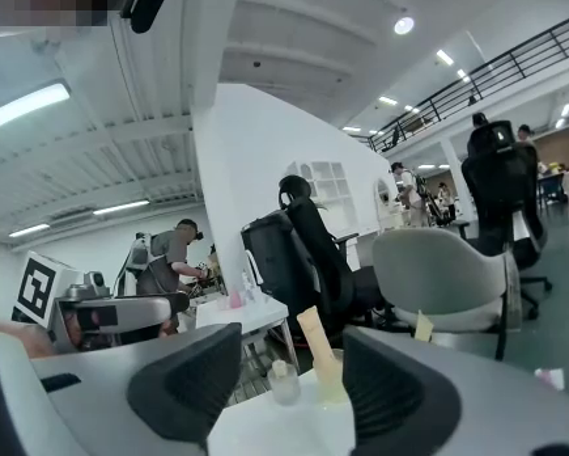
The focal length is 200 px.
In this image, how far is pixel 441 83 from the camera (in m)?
3.546

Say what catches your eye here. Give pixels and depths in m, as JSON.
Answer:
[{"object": "small bottle", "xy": [281, 384], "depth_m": 0.356}]

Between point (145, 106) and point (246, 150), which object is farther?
point (246, 150)

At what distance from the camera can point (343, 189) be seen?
313.4 cm

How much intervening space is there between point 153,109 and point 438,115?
581.9 cm

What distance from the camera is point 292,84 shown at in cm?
541.2

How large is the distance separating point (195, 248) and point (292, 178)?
316.3 centimetres

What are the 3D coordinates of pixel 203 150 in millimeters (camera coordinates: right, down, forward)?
(-766, -738, 1726)

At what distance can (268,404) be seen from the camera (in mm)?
356

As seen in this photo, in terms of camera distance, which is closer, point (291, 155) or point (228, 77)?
point (291, 155)

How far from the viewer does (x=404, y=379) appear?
49 millimetres

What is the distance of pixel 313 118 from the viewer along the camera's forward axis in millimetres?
3320

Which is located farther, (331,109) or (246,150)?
(331,109)

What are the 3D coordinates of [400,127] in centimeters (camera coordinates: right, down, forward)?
(339.3, -294.2, 493.7)

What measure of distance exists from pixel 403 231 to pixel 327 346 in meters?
0.327

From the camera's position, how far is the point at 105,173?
2.496 metres

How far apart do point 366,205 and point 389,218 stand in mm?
468

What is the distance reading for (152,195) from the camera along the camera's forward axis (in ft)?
11.335
